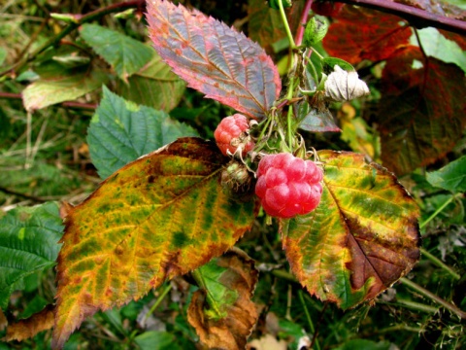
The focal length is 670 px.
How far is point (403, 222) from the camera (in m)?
0.19
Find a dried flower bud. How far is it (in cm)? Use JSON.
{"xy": [344, 86], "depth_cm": 17.2}
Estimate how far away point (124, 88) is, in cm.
30.4
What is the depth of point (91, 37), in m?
0.29
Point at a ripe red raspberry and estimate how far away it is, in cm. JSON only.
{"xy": [288, 185], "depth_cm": 16.8}
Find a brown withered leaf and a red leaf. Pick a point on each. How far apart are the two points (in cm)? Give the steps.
Brown withered leaf: at (31, 325), depth: about 23.2 cm
Red leaf: at (365, 35), depth: about 26.1 cm
Gap in the image plane: about 16.2 cm
Depth gap = 26.1 - 23.2 = 2.9 cm
Straight-line distance = sqrt(gap in the image plane^2 + depth gap^2) = sqrt(16.2^2 + 2.9^2) = 16.5 cm
